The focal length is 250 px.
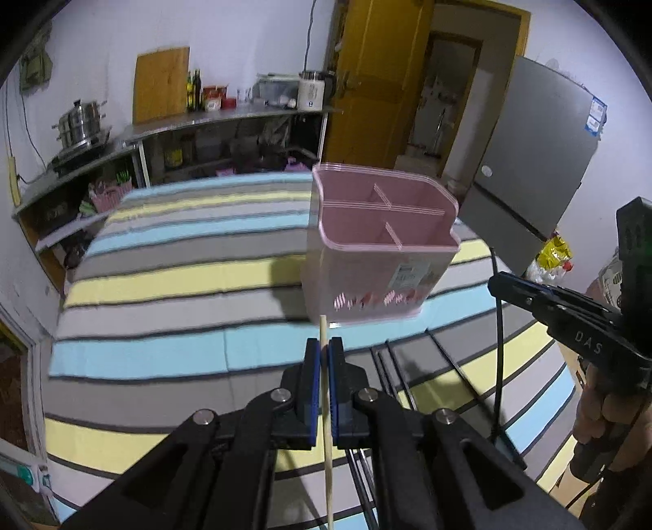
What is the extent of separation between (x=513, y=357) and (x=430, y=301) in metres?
0.157

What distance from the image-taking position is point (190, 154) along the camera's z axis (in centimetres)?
118.3

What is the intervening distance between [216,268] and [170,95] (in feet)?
4.410

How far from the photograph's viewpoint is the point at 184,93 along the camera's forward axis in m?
0.928

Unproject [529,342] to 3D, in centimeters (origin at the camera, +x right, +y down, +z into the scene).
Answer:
(32.2, 9.7, 28.3)

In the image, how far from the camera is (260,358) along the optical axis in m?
0.233

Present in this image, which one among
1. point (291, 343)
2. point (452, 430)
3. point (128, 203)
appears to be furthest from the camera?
point (128, 203)

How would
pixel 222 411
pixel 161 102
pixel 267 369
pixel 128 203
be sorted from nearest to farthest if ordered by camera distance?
1. pixel 222 411
2. pixel 267 369
3. pixel 128 203
4. pixel 161 102

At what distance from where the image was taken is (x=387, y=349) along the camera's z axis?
26.1 centimetres

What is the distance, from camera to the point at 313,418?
0.072 metres

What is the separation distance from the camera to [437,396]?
0.745ft

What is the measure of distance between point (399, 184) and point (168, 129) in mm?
1062

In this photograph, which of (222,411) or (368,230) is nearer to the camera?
(222,411)

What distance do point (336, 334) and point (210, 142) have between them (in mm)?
1453

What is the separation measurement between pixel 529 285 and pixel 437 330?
0.162 m

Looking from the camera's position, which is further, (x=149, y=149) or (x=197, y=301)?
(x=149, y=149)

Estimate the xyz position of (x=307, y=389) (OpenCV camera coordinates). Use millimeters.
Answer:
(-5, 38, 82)

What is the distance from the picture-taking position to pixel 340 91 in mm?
1213

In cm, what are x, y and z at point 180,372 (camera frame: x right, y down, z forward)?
(-13.8, 9.0, 20.5)

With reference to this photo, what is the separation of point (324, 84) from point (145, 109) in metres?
1.011

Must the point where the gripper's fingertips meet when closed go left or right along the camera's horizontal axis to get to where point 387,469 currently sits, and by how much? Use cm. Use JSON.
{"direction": "right", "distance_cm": 1.6}

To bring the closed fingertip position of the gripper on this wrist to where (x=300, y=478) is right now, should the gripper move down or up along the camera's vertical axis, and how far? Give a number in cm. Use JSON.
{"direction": "down", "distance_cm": 13.1}

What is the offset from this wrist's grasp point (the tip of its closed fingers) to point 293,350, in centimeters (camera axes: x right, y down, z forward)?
(-2.9, 3.5, 11.5)

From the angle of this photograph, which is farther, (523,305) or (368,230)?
(368,230)

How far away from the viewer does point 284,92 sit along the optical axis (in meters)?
1.157

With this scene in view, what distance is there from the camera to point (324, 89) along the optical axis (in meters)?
1.099

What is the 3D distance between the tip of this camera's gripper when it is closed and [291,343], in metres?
0.127
